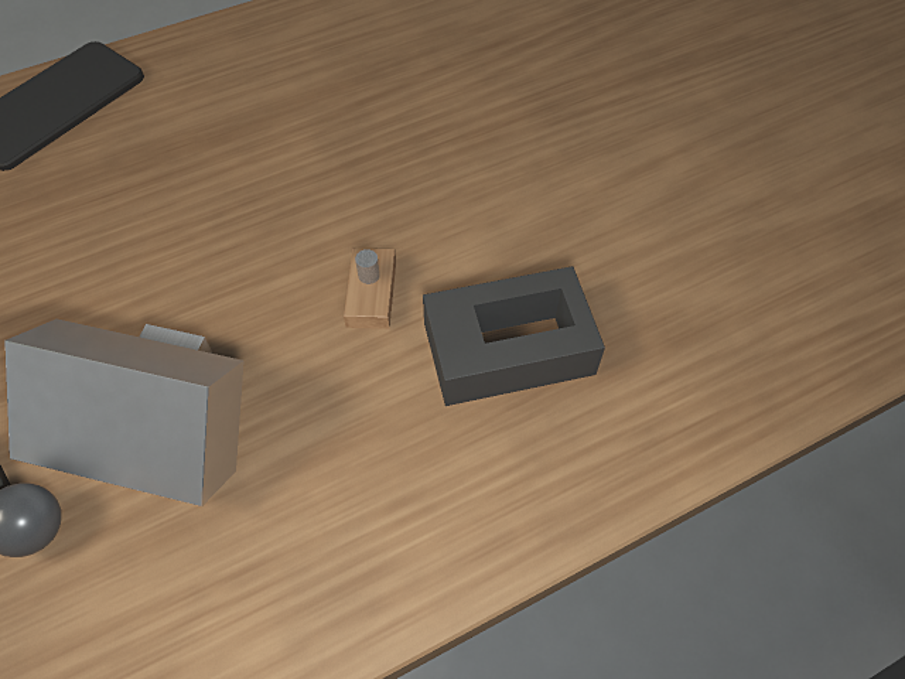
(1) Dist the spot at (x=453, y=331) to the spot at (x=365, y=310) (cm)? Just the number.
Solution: 7.2
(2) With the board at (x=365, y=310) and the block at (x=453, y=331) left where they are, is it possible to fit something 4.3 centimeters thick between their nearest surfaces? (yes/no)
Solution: no
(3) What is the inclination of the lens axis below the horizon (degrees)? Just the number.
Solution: 59
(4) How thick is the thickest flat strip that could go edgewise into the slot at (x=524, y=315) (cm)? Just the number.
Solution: 3.1
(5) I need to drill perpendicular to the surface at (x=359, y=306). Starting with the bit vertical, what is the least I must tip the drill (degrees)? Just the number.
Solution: 0
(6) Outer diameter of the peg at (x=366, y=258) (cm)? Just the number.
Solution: 1.6
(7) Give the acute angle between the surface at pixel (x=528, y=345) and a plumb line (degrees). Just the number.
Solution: 90
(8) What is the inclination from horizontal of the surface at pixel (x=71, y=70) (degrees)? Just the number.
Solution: 0
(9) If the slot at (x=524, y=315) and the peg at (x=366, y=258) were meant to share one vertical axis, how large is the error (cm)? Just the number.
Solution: 11.8
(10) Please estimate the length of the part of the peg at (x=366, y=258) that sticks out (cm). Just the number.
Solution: 2.0
